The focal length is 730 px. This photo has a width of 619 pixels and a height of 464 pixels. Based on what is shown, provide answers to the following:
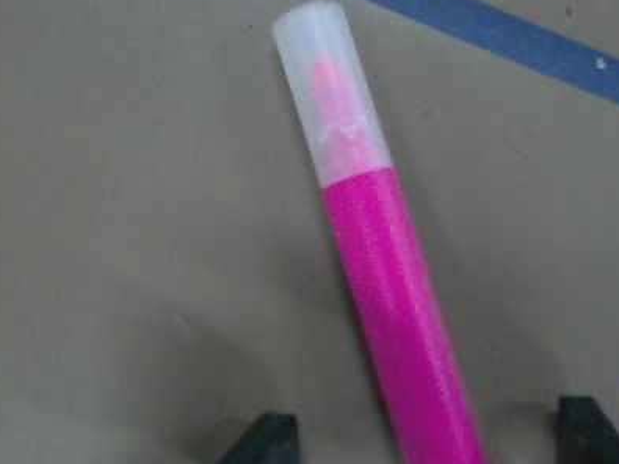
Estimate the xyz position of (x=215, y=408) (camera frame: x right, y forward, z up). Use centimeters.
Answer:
(-1.8, 14.9, -3.5)

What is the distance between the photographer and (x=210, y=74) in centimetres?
15.3

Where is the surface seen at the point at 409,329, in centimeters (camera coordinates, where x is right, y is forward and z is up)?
(1.9, 14.0, -1.9)

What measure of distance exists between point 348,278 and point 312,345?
1.6 cm

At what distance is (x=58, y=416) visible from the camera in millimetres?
147

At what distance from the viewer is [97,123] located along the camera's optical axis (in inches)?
5.95

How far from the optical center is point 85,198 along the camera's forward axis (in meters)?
0.150

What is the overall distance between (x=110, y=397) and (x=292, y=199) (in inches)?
2.05

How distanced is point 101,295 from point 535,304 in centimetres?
8.9

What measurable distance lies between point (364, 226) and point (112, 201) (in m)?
0.051

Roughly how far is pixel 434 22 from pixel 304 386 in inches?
3.23

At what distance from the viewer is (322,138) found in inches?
5.63

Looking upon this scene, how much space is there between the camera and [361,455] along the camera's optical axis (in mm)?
150

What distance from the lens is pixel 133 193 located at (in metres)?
0.151

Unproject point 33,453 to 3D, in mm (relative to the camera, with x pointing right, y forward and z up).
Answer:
(-52, 147, -42)

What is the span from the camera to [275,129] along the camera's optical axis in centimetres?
15.3

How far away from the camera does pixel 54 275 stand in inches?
5.86

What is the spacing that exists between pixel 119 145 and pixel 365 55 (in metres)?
0.055
